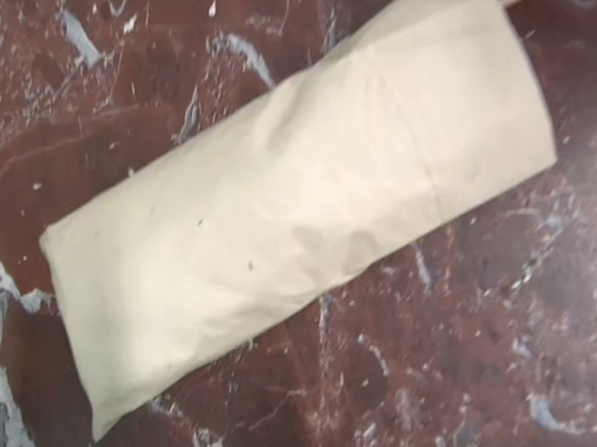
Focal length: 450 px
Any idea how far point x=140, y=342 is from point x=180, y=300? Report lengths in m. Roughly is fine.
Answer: 0.02
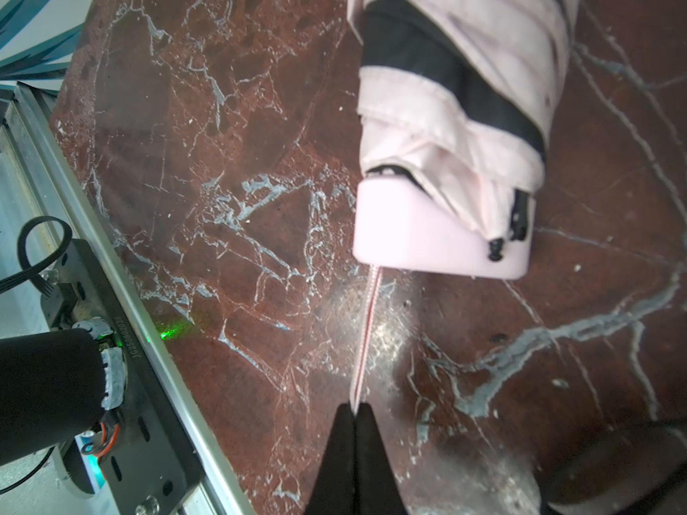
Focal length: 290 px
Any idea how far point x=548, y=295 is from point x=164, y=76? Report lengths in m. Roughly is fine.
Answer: 0.25
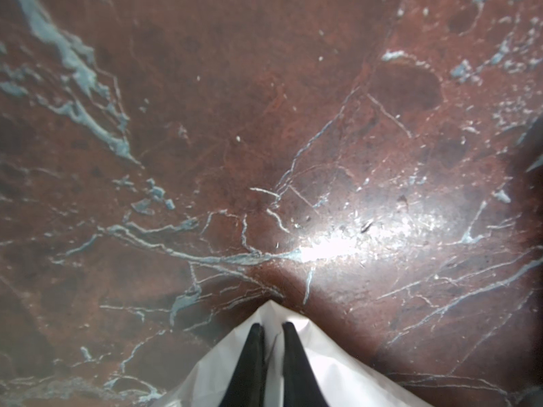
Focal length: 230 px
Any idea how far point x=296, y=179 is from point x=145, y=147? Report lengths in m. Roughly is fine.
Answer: 0.06
